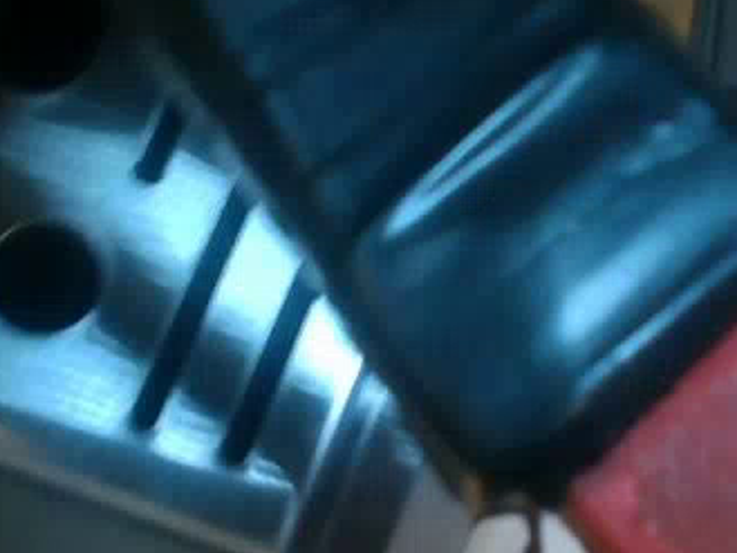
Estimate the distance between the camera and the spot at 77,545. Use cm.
21.4
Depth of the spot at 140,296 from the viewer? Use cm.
22.2
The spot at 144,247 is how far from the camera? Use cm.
22.5
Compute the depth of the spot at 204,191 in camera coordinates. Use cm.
22.6
